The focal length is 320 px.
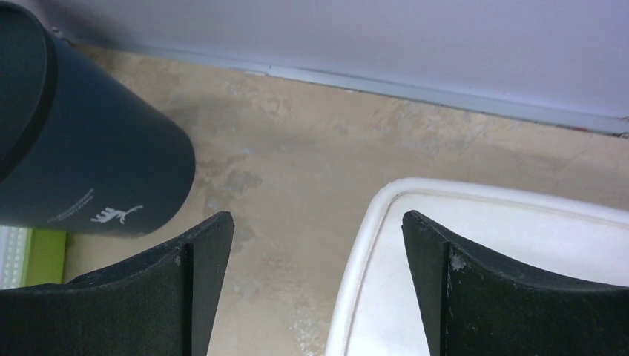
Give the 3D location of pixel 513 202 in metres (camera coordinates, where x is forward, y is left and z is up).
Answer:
(0.252, -0.153, -0.016)

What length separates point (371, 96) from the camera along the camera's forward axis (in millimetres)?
512

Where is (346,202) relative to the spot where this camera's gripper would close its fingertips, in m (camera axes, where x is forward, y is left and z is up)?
(0.325, -0.040, -0.013)

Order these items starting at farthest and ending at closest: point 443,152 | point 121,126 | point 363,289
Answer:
1. point 443,152
2. point 121,126
3. point 363,289

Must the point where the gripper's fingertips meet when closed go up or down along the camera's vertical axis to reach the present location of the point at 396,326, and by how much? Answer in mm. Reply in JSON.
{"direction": "down", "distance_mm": 95}

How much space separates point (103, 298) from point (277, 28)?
481 mm

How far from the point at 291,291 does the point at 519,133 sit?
1.296 feet

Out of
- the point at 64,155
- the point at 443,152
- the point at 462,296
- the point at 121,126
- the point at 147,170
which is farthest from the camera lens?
the point at 443,152

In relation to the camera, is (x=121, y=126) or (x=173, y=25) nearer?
(x=121, y=126)

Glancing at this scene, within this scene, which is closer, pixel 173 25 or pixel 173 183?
pixel 173 183

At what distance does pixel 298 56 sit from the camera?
0.533m

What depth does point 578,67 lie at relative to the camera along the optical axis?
37.9 centimetres

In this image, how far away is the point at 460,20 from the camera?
14.09 inches

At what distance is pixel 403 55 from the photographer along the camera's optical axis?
0.452 meters

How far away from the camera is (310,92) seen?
1.755 ft

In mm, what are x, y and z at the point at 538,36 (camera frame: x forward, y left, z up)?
(350, -242, 161)

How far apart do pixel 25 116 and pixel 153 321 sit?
0.327 meters

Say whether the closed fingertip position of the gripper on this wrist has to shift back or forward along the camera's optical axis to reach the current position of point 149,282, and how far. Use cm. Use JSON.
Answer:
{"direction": "back", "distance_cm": 7.2}

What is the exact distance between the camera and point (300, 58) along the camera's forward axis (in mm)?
537

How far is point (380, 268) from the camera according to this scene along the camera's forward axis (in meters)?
0.258

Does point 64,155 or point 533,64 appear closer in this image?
point 64,155

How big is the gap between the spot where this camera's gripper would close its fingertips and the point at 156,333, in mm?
83

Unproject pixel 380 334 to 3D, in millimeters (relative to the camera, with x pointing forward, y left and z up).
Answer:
(246, -47, -117)

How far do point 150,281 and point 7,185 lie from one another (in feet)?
1.067

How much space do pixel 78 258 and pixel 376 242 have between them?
0.534 meters

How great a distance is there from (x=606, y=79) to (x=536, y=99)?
8.1cm

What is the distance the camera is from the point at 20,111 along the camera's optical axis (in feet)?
0.971
